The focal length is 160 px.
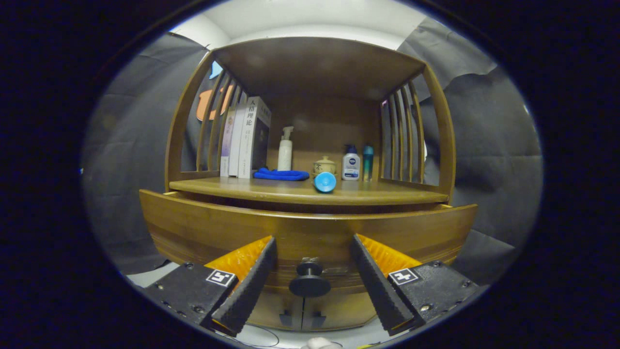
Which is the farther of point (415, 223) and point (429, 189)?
point (429, 189)

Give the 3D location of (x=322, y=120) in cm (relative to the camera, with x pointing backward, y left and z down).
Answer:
(-55.1, -3.0, -24.2)

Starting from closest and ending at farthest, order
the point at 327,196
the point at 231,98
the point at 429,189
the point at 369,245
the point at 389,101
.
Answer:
1. the point at 369,245
2. the point at 327,196
3. the point at 429,189
4. the point at 231,98
5. the point at 389,101

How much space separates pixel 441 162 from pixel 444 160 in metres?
0.011

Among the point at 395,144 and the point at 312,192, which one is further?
the point at 395,144

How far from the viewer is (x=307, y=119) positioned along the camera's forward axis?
548 mm

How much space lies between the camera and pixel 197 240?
0.473ft

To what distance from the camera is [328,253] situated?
150 millimetres

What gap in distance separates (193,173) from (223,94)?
0.275m

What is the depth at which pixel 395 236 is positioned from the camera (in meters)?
0.152

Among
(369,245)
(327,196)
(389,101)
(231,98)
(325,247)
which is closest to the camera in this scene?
(369,245)

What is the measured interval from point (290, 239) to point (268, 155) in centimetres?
45.2

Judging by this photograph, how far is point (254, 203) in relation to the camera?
20.9 cm

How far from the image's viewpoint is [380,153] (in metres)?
0.544

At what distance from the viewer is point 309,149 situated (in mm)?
554

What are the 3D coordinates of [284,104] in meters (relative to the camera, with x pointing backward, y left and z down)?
(-0.538, 0.118, -0.325)

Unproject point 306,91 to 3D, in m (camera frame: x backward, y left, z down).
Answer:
(-0.509, 0.029, -0.372)

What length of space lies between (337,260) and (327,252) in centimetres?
1.9

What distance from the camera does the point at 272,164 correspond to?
549 mm

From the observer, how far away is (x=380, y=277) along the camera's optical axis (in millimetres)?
71

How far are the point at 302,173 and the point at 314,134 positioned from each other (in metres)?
0.204

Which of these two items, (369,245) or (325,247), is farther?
(325,247)

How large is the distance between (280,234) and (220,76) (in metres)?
0.462
